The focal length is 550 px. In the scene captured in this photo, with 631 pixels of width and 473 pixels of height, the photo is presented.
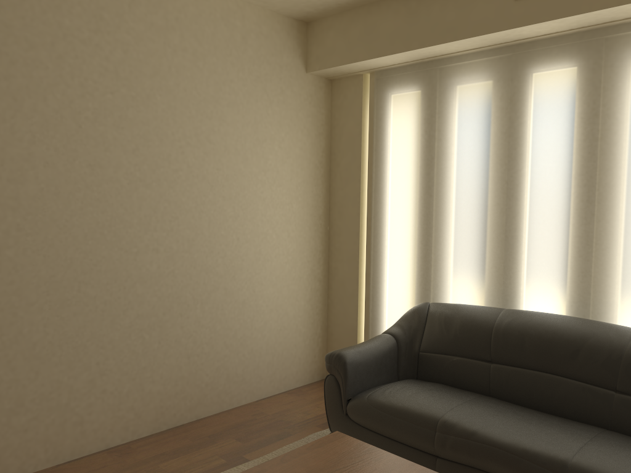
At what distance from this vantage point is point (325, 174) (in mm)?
4680

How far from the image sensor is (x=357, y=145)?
14.7ft

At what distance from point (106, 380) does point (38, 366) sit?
43cm

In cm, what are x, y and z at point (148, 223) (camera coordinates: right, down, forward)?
(-108, -9, 353)

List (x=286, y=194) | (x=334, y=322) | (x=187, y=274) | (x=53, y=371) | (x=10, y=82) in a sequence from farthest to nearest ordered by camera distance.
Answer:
1. (x=334, y=322)
2. (x=286, y=194)
3. (x=187, y=274)
4. (x=53, y=371)
5. (x=10, y=82)

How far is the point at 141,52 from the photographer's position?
135 inches

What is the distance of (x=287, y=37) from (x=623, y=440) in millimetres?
3472

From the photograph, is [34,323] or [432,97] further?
[432,97]

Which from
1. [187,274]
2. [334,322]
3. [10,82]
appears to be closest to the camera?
[10,82]

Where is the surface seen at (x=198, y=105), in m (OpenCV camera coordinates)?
(-0.80, -0.90, 3.74)

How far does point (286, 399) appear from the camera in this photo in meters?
4.30

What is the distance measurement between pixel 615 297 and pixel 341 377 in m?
1.66

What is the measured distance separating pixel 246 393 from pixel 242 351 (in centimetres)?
34

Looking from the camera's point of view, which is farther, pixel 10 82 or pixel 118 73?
pixel 118 73

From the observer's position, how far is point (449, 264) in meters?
3.91

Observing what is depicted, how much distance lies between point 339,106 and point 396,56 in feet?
2.73

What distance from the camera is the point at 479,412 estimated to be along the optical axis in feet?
9.44

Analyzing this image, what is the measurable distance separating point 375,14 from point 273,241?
1.85 m

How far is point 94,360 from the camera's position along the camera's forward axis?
332cm

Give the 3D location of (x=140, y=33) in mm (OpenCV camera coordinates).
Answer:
(-1091, -1268, 3413)

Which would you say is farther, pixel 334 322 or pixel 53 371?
pixel 334 322

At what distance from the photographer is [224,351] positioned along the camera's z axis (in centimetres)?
402

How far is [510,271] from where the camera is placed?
11.8ft
